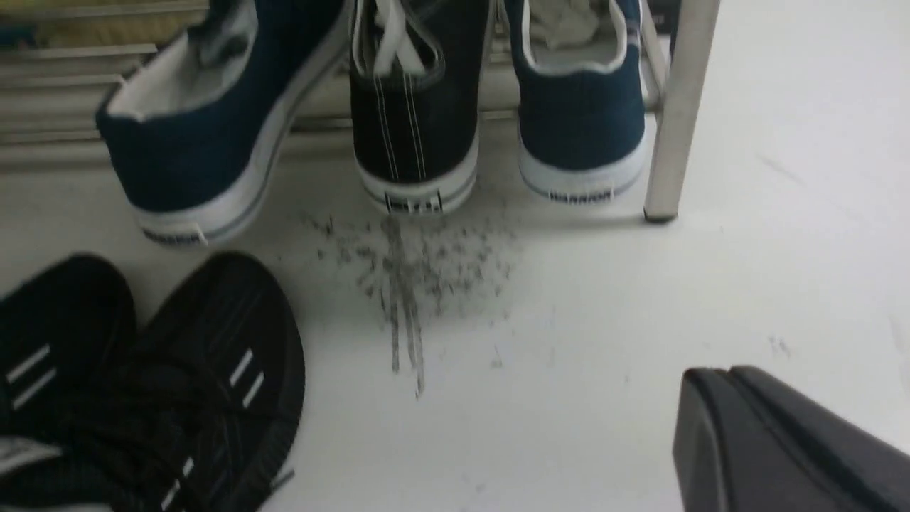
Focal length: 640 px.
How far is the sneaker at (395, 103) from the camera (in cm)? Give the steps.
True size ≈ 7.1 cm
Endpoints: (351, 101), (477, 109)
Apparent size = sqrt((477 - 351)^2 + (109 - 101)^2) = 126 px
Depth = focal length * true size / apparent size = 640 * 7.1 / 126 = 36.1 cm
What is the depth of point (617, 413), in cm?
35.9
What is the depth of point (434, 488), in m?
0.34
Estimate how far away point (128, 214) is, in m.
0.50
